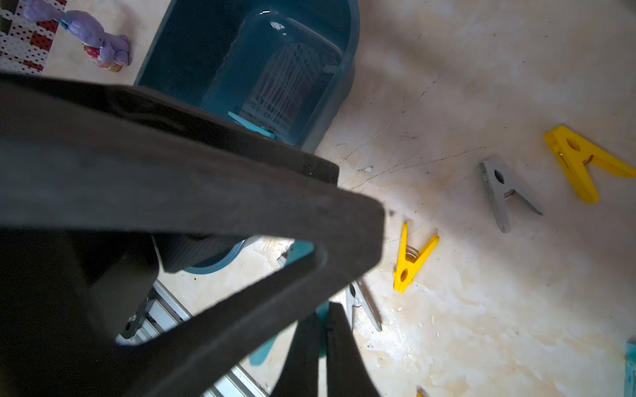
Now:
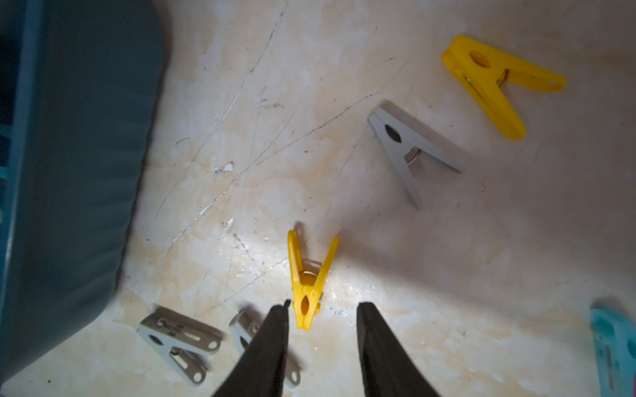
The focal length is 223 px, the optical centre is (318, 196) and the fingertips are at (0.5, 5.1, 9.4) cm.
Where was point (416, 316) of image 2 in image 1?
[481, 309]
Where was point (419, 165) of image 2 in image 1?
[510, 202]
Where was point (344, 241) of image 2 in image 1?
[440, 240]
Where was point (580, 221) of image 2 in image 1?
[631, 274]
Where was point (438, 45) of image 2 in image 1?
[542, 127]
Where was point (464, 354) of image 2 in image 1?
[514, 348]
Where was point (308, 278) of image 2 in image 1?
[410, 257]
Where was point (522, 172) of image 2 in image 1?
[590, 227]
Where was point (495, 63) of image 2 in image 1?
[584, 149]
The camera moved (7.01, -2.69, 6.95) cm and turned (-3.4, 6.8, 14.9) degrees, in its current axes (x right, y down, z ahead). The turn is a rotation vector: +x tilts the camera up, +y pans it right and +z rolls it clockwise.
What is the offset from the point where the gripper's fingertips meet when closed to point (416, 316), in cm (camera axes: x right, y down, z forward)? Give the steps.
In image 1: (481, 309)
Lens distortion: small
Corrected for the turn = (481, 309) rotated by (3.4, -6.8, -14.9) degrees = (460, 247)
Disparity in y = 247 − 316 = -69 px
Pixels from centre = 247 − 196 = 51 px
Depth = (focal length × move down − pixels from centre × move ahead) / disparity = (223 × (-2.69) − 51 × 6.95) / (-69) = (-599.87 − 354.45) / (-69) = -954.32 / (-69) = 13.8 cm
Right of the camera ≈ 6.0 cm
Down from the camera ≈ 7.0 cm
Offset = (right, down, depth) − fingertips = (6.0, 7.0, 13.8) − (0.5, 5.1, 9.4) = (5.5, 1.9, 4.4) cm
Is that point where the fingertips would close? no
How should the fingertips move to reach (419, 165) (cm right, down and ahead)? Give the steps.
In image 1: (510, 202)
Lens distortion: small
Corrected for the turn = (510, 202) rotated by (3.4, -6.8, -14.9) degrees = (463, 147)
Disparity in x = 463 − 419 = 44 px
Pixels from centre = 463 − 318 = 145 px
Depth = (focal length × move right − pixels from centre × move ahead) / disparity = (223 × 7.01 − 145 × 6.95) / 44 = (1563.23 − 1007.75) / 44 = 555.48 / 44 = 12.6 cm
Right of the camera ≈ 5.6 cm
Down from the camera ≈ -1.6 cm
Offset = (right, down, depth) − fingertips = (5.6, -1.6, 12.6) − (0.5, 5.1, 9.4) = (5.1, -6.7, 3.2) cm
Is that point where the fingertips would close? no
